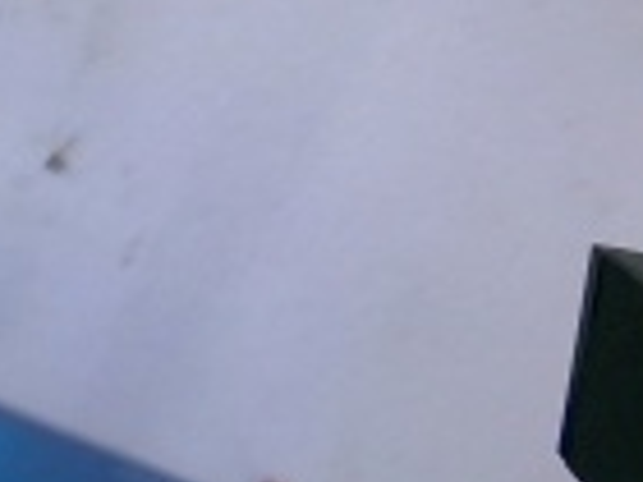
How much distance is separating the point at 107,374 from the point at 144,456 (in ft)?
0.100

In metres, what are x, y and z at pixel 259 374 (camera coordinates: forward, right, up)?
(0.335, -0.022, -0.045)

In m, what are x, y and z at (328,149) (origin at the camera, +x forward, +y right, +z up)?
(0.346, 0.001, 0.031)

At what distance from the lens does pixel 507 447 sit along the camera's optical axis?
338mm

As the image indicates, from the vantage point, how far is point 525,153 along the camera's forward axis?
0.351m

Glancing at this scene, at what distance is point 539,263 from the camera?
1.136 feet

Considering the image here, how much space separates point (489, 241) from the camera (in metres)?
0.346

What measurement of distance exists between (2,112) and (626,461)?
0.285 m

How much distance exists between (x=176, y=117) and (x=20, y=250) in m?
0.071

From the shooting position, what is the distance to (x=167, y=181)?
34.1 cm

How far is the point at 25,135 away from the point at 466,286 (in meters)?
0.159

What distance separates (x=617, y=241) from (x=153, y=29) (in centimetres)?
17.1

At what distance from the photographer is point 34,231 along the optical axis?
33.6cm

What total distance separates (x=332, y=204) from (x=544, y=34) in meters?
0.091

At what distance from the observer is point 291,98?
0.348 m

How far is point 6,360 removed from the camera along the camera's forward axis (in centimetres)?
33.0

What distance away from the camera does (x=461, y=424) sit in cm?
33.8

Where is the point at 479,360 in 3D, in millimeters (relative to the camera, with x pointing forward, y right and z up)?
(341, 50, -40)
